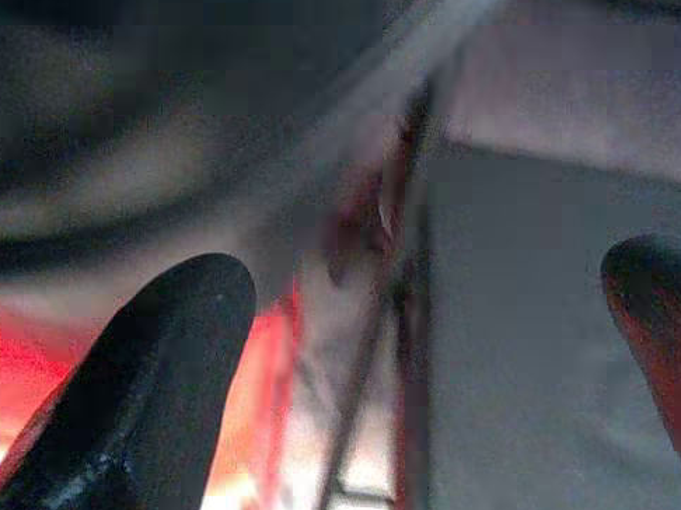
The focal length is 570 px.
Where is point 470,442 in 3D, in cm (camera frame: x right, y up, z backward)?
(8.9, -12.9, -38.7)

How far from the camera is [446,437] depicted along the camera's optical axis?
38.8 cm

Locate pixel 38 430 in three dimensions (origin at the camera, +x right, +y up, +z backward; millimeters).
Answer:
(-33, -19, -61)

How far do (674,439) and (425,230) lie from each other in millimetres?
378

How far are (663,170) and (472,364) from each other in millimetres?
294

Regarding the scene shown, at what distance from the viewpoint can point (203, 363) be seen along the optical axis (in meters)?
0.08

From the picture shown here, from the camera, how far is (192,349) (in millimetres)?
73

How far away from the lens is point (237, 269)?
100 millimetres

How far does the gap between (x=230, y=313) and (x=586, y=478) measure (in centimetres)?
37.7

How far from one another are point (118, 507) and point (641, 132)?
0.58 meters

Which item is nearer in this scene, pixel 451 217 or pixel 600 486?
pixel 600 486

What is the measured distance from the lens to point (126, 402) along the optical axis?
0.06 m

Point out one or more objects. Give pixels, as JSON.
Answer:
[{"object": "folding chair", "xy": [549, 357]}]

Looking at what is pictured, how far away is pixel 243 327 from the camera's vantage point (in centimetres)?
9.7

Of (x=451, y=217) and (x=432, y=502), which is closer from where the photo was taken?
(x=432, y=502)

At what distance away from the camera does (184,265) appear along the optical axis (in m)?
0.10

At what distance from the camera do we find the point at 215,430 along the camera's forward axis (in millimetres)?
83

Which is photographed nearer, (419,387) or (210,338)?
(210,338)
